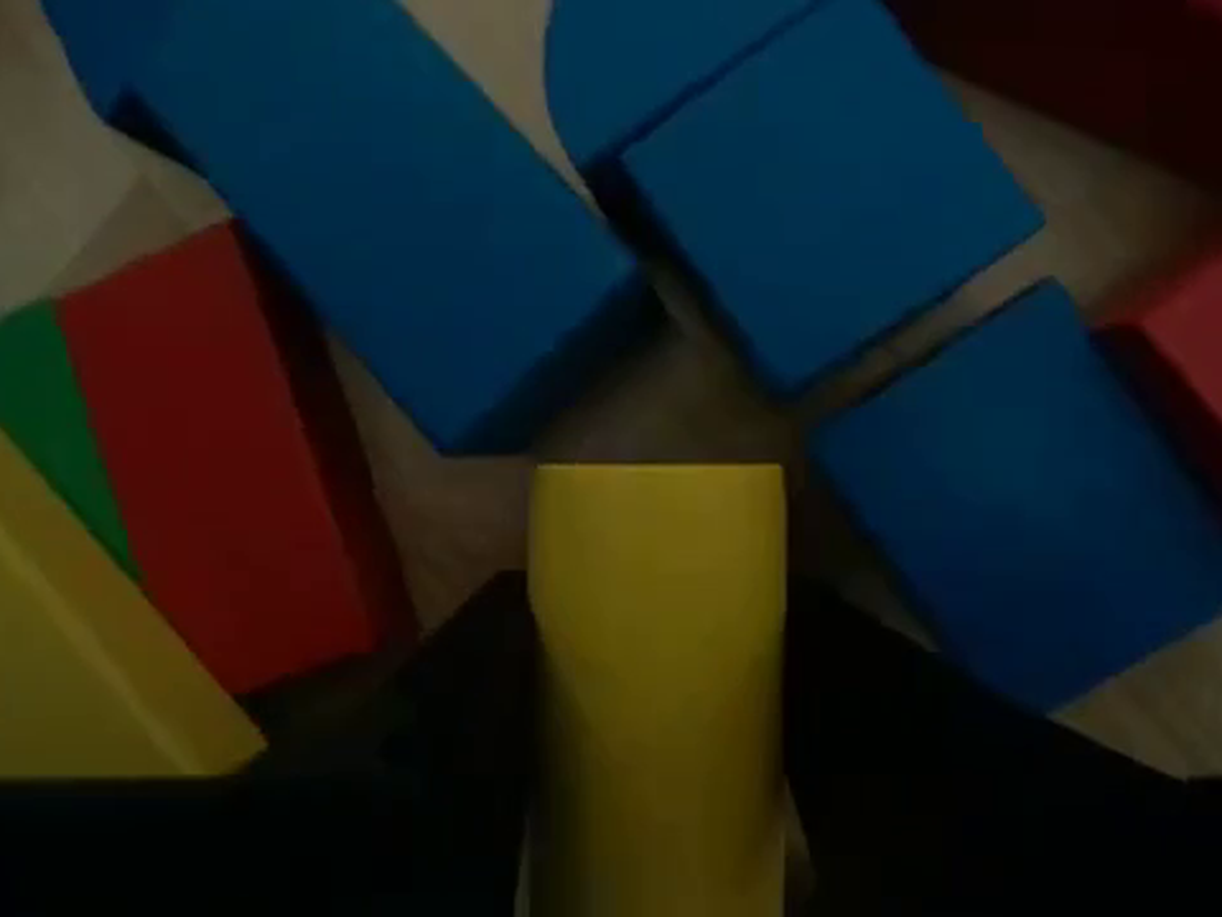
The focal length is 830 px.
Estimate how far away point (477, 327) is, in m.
0.079
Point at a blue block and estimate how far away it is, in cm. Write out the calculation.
Pixel: (1014, 485)
Edges: (933, 362), (1136, 658)
Size in pixels = √((1136 - 933)² + (658 - 362)²) = 359 px
True size ≈ 3.4 cm
Depth = focal length · true size / size in pixels = 830 · 3.4 / 359 = 7.9 cm
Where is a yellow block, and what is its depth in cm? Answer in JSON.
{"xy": [19, 658], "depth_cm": 9.1}
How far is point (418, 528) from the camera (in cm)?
11.3
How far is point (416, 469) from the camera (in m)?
0.112
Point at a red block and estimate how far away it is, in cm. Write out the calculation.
Pixel: (222, 424)
Edges: (164, 252), (302, 668)
Size in pixels = √((302 - 164)² + (668 - 252)²) = 438 px
True size ≈ 5.4 cm
Depth = focal length · true size / size in pixels = 830 · 5.4 / 438 = 10.2 cm
